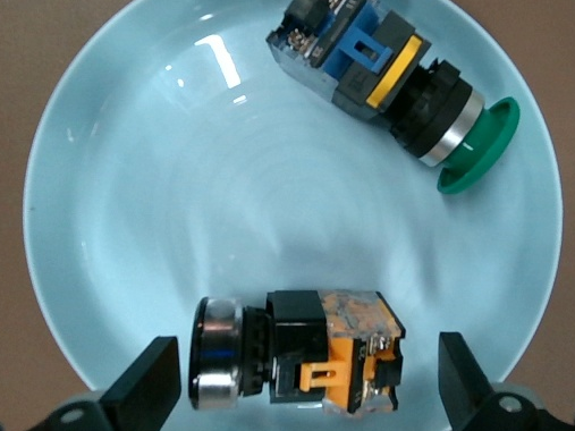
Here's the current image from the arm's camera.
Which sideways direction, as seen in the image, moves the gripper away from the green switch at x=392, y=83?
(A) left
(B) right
A

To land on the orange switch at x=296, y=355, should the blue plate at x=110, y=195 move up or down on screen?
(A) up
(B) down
B

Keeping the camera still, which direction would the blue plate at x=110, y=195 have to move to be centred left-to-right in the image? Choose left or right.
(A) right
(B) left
A

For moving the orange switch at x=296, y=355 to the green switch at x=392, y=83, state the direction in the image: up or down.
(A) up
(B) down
A

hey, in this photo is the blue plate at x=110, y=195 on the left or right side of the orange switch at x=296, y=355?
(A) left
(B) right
A

